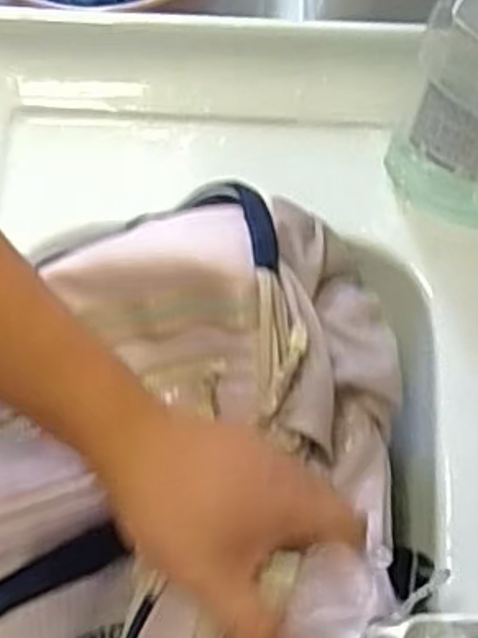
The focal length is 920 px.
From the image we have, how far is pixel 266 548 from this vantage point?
1.450 ft

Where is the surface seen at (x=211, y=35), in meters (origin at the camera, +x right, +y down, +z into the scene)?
(-0.019, -0.194, 0.632)

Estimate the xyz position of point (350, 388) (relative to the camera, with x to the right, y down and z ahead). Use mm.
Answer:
(66, 42, 547)

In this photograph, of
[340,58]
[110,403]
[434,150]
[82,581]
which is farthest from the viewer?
[340,58]

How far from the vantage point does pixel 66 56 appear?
638 mm

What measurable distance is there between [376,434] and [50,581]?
20.7 centimetres

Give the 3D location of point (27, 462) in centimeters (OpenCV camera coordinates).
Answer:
(-11.6, 7.9, 50.1)

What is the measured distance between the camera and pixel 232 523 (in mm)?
427

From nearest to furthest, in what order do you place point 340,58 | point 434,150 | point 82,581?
point 82,581, point 434,150, point 340,58

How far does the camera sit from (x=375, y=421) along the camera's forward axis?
1.820ft

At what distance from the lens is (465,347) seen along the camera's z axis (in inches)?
23.61

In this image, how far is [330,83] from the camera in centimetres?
63.8

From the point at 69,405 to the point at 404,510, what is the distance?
0.873 feet

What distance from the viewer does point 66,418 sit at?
40.9 cm

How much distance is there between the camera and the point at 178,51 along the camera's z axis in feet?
2.092

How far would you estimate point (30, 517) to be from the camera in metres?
0.491

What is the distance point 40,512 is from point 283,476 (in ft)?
0.454

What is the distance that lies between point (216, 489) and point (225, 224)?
0.179 m

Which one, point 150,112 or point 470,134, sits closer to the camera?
point 470,134

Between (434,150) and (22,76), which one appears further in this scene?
(22,76)

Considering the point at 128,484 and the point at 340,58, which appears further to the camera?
the point at 340,58

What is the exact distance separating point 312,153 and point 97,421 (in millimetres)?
308

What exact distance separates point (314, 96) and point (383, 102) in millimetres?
48
